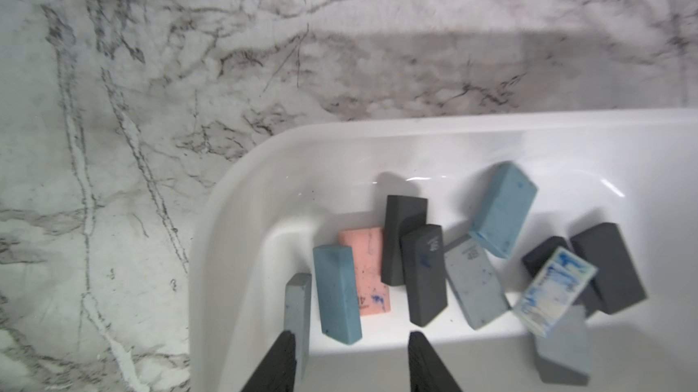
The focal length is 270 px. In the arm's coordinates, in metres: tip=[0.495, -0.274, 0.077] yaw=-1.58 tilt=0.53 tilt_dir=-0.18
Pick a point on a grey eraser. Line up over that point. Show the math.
Grey eraser: pixel (298, 309)
Where the gripper would land: (339, 306)
Error right in the picture ≈ -0.021 m
Error up in the picture ≈ -0.004 m
Picture right, in the arm's axes = (cos(yaw), sin(yaw)) = (cos(-1.58), sin(-1.58)) = (-0.009, -1.000)
Picture up, in the arm's axes = (-sin(yaw), cos(yaw)) = (1.000, -0.009)
Move = error right · picture right + error up · picture up = -0.021 · (-0.009, -1.000) + (-0.004) · (1.000, -0.009) = (-0.004, 0.021) m
Target = tip + move = (0.495, -0.274) + (-0.004, 0.021) = (0.491, -0.253) m
Length of the move = √((-0.004)² + 0.021²) = 0.021 m
Lined up already (within 0.02 m)? 0.021 ≥ 0.02, so no
